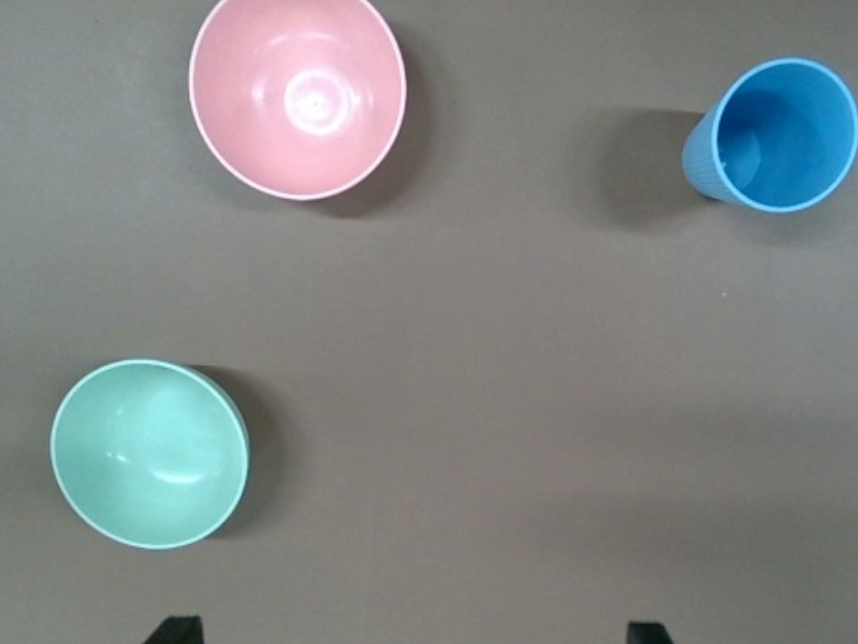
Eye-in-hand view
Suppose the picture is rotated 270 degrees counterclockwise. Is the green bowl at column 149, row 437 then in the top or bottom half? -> top
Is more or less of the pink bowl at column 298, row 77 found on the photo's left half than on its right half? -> more
